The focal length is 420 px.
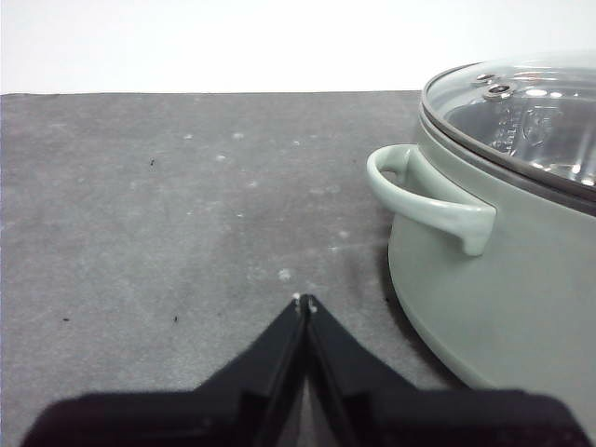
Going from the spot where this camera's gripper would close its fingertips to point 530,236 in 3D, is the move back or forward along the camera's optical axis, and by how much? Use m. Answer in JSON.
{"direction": "forward", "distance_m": 0.036}

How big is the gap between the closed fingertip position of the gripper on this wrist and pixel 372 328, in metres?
0.162

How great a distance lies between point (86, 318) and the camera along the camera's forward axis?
0.945ft

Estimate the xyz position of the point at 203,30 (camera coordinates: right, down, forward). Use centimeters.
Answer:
(-16.2, -30.9, 67.7)

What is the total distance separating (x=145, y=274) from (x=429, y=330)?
0.213 meters

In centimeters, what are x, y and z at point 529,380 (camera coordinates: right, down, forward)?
(10.0, 7.0, 19.0)

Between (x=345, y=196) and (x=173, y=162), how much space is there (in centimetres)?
20.8

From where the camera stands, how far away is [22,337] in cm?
27.4

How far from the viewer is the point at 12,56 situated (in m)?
0.671

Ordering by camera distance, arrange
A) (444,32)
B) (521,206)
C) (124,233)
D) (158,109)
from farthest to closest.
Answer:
1. (444,32)
2. (158,109)
3. (124,233)
4. (521,206)

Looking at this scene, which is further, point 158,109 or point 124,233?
point 158,109

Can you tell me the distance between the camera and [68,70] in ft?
2.270

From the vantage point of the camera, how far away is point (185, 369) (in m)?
0.255

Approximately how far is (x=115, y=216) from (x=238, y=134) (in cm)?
22.5

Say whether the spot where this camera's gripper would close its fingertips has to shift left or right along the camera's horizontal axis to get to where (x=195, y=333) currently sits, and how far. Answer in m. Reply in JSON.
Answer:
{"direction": "left", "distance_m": 0.072}

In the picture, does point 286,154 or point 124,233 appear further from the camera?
point 286,154

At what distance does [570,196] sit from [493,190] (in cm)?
2.9

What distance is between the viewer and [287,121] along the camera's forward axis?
0.613 metres

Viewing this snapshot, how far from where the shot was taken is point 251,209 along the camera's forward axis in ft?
1.341

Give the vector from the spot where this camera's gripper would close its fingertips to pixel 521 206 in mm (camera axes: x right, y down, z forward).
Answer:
(85, -34, 34)

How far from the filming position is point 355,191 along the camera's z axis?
0.441 metres

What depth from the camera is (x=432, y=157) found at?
211mm

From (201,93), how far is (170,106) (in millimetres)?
79

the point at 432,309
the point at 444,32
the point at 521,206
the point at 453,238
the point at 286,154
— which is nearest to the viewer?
the point at 521,206

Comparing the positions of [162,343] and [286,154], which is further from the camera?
[286,154]

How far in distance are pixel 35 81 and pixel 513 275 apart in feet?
2.573

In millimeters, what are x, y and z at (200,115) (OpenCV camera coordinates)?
(-156, -163, 633)
